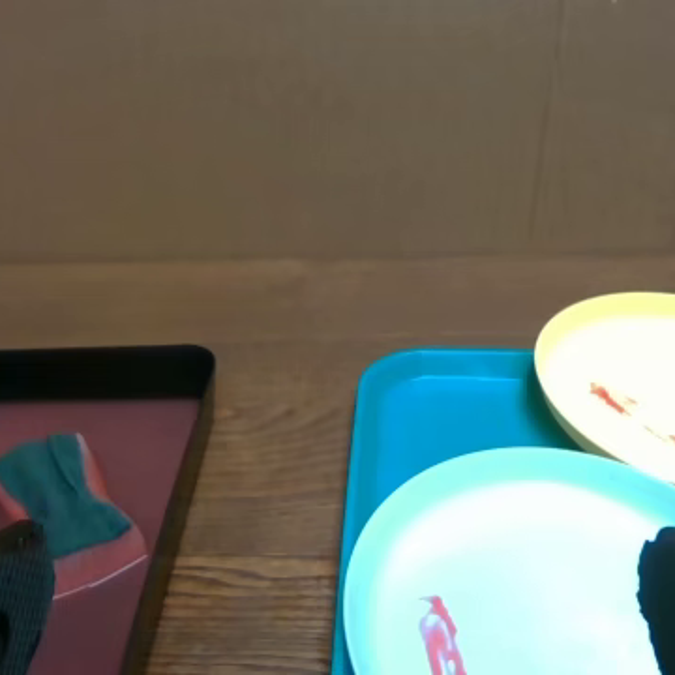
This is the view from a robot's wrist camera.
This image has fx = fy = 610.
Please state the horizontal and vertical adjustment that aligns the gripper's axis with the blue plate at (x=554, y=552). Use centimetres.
9.7 cm right and 14.5 cm down
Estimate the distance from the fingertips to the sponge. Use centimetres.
24.4 cm
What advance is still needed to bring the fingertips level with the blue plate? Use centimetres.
14.4 cm
